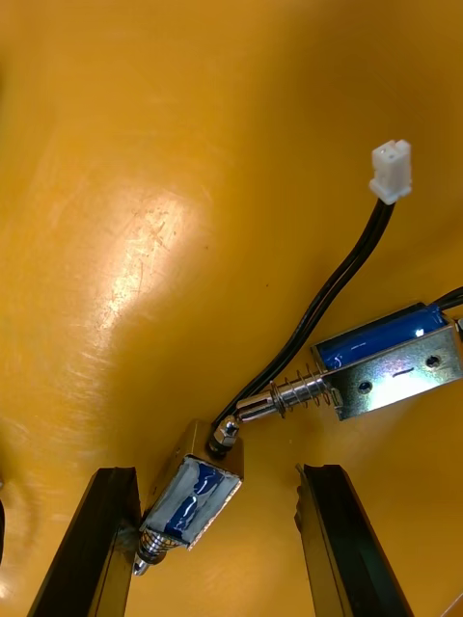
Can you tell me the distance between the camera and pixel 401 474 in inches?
4.13

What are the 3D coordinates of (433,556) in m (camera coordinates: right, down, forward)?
(0.063, 0.077, 0.112)

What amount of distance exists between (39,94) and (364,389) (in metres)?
0.097

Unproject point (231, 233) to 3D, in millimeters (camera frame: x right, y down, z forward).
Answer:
(2, -15, 89)

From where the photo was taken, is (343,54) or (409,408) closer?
(343,54)

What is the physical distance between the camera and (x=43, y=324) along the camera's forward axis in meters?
0.097

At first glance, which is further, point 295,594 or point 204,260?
point 295,594

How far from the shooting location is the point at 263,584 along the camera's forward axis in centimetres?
11.8

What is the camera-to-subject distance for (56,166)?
0.283ft

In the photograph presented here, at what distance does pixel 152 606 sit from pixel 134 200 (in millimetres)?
128

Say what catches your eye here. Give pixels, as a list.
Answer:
- black cable (329,300)

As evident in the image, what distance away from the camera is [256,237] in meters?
0.089

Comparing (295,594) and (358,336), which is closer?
(358,336)

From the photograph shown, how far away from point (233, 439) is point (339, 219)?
59mm

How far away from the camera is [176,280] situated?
0.092 meters

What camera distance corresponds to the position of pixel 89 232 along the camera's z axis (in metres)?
0.090

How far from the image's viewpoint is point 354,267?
0.087 metres
